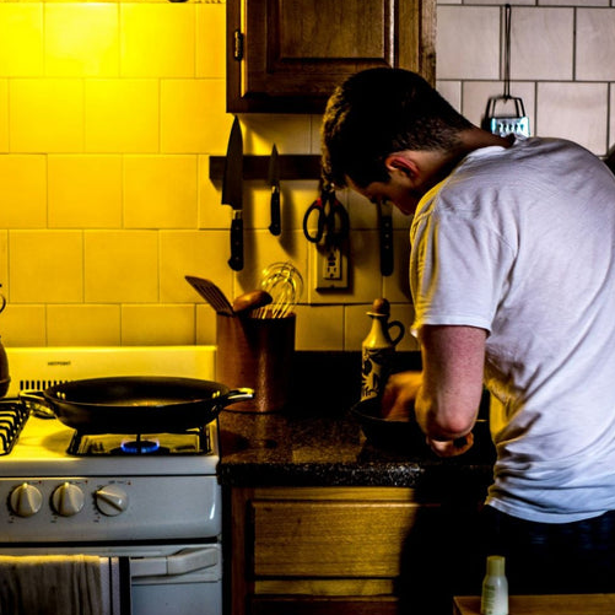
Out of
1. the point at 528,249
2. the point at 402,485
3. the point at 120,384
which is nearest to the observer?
the point at 528,249

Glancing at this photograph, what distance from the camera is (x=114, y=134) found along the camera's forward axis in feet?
9.13

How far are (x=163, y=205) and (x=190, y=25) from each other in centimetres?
44

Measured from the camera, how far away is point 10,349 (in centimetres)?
277

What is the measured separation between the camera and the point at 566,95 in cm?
278

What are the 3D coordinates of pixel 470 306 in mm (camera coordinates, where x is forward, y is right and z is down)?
(1662, 240, -2)

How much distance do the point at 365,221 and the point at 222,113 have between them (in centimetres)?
44

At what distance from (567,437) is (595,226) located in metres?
0.33

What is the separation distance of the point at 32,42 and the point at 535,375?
5.27 ft

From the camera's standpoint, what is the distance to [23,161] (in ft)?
9.13

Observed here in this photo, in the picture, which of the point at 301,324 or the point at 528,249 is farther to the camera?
the point at 301,324

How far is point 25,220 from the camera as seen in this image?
2.80m

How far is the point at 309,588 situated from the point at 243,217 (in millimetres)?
993

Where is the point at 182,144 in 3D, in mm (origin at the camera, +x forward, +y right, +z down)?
(2787, -307, -401)

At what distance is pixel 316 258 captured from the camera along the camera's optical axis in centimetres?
281

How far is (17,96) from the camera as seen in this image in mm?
2763

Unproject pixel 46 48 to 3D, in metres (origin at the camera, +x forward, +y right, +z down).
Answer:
(2.76, -0.63, -0.63)

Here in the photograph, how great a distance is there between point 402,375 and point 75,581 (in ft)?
2.52

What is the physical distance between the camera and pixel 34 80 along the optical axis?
2.76m

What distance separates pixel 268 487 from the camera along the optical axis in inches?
85.4

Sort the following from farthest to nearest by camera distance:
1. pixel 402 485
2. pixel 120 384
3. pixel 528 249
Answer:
pixel 120 384 → pixel 402 485 → pixel 528 249

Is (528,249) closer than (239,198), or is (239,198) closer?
(528,249)
